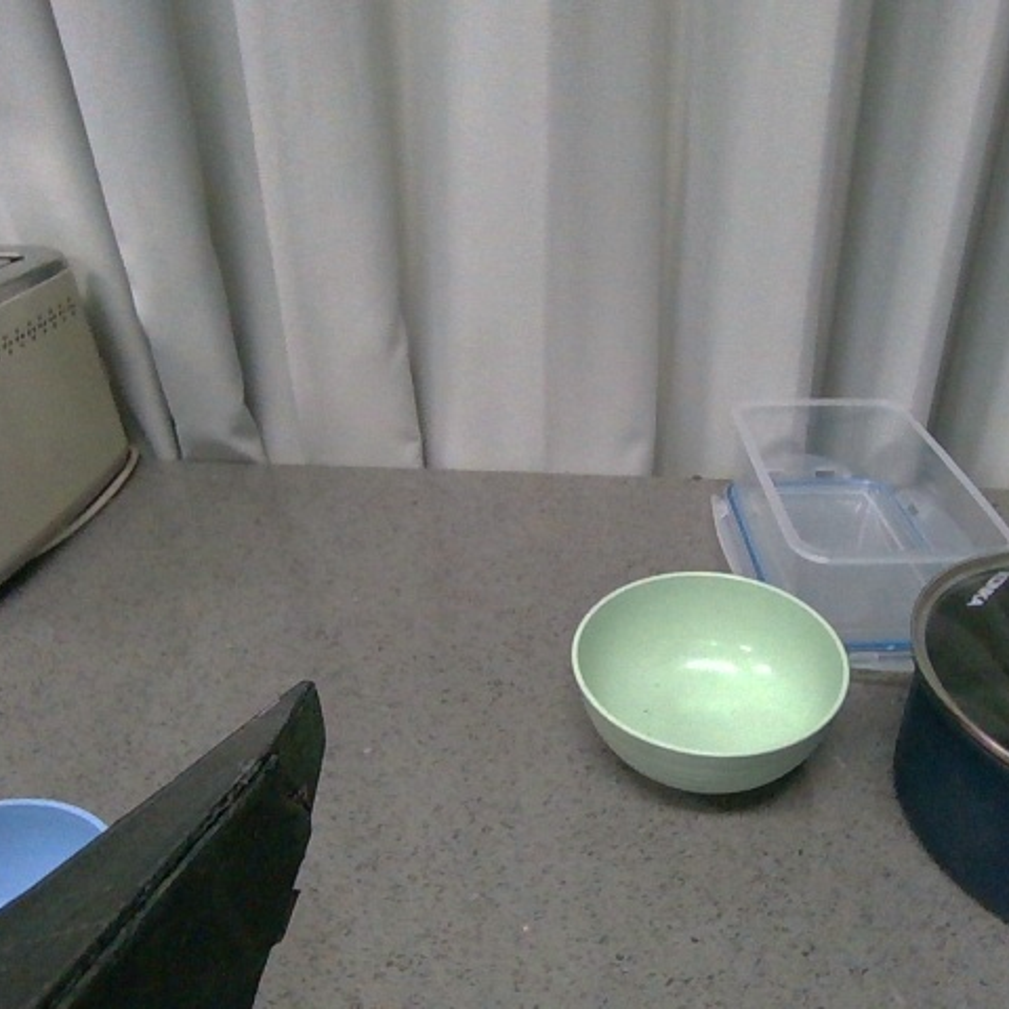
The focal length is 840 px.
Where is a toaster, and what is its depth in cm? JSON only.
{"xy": [19, 442], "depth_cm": 57.0}
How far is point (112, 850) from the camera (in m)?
0.071
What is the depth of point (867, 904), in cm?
35.8
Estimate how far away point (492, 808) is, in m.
0.405
